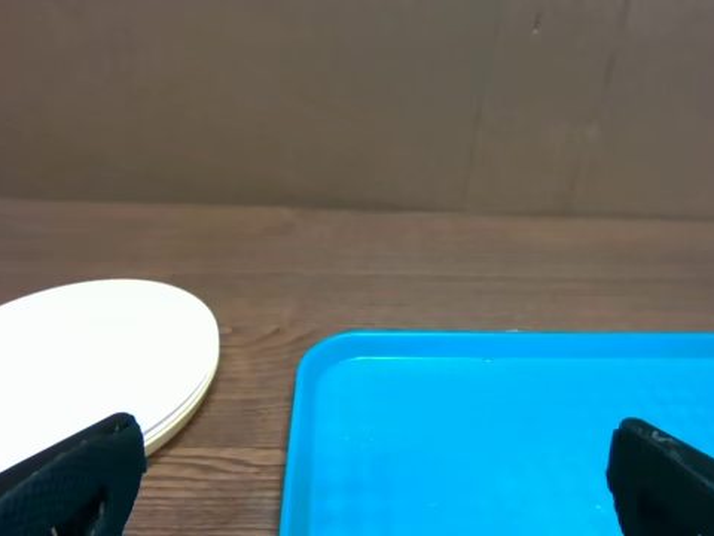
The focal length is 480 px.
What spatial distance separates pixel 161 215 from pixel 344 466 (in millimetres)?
417

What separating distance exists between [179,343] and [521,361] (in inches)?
10.36

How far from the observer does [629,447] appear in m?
0.09

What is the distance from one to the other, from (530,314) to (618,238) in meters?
0.23

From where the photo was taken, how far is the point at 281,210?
61.0cm

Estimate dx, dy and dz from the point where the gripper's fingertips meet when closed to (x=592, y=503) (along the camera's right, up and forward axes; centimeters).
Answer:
(12.9, -9.9, 16.8)

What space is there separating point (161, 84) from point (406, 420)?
456 mm

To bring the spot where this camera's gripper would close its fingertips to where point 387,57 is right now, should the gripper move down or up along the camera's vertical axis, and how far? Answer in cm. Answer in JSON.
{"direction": "up", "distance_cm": 26.4}

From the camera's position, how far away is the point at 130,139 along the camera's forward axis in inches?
22.79

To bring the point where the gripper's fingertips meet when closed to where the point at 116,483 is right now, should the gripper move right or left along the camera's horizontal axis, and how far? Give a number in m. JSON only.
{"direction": "left", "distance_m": 0.046}

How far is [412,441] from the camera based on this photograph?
0.30m

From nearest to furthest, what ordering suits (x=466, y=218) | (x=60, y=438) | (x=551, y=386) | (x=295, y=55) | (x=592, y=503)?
(x=592, y=503), (x=60, y=438), (x=551, y=386), (x=295, y=55), (x=466, y=218)

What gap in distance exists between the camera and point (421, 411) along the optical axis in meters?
0.32

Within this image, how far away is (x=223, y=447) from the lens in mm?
295

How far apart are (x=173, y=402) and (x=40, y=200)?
0.46m

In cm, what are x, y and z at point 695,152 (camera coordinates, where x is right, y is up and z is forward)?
(42.9, 14.6, 59.0)

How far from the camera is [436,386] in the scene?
342 millimetres

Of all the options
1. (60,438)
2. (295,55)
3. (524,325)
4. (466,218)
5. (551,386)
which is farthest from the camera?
(466,218)

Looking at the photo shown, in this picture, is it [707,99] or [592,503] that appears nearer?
[592,503]

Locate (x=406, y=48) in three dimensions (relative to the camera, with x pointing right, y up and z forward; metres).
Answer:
(0.054, 0.238, 0.522)

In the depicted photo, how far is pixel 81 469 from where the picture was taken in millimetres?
78

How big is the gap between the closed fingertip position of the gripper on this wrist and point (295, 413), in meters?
0.21

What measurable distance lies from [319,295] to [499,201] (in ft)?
0.99

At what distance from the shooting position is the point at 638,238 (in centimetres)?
57.3

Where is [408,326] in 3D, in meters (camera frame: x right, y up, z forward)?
(0.044, -0.050, 0.407)

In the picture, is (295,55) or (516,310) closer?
(516,310)

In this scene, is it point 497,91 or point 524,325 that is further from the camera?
point 497,91
